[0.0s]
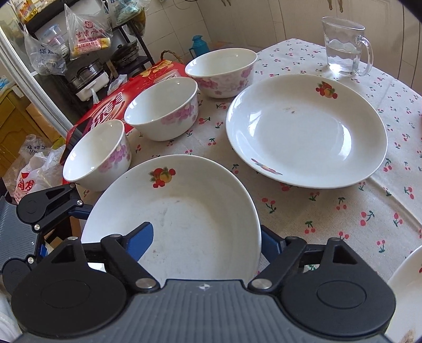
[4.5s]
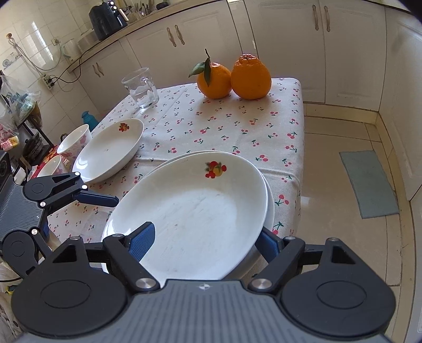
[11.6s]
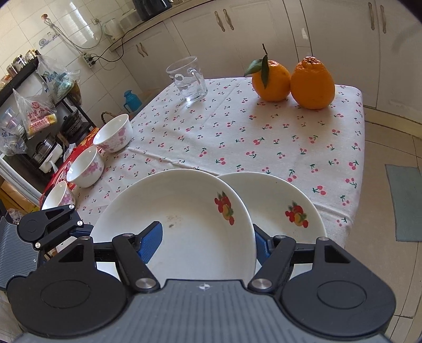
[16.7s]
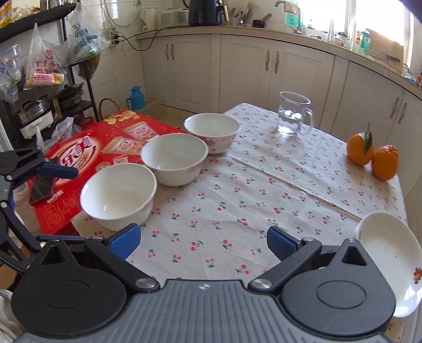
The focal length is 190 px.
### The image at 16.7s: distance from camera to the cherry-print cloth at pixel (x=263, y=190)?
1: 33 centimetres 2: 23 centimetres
1

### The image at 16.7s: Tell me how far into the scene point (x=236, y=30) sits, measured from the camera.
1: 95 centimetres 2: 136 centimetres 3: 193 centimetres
1

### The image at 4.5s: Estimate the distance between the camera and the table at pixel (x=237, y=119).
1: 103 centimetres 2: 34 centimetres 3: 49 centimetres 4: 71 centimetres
2

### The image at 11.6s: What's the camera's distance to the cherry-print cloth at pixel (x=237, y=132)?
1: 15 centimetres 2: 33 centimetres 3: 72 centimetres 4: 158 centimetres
2

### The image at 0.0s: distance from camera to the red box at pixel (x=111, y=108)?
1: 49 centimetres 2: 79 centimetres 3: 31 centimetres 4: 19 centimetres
1

